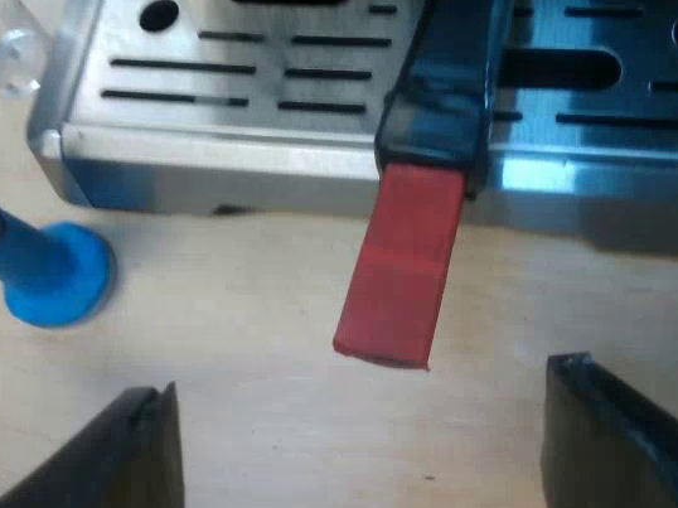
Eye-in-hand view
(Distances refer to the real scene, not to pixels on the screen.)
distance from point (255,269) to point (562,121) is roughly 14.9 centimeters
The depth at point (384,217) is 18.0 centimeters.
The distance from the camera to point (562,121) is 29.0 centimeters.
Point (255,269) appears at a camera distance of 35.4 centimeters.
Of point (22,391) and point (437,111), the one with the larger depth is point (22,391).
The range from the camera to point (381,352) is 17.0 centimeters.
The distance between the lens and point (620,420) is 9.2 centimeters.
